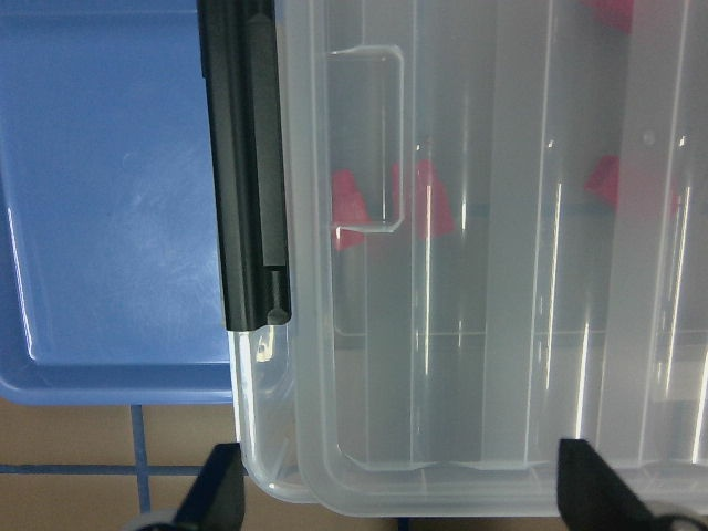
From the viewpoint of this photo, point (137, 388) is 42.7 cm away.
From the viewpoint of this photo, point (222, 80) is 22.1 cm away.
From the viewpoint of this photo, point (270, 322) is 25.1 cm away.
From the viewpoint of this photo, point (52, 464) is 46.5 cm away.
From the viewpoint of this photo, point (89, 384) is 43.0 cm away.
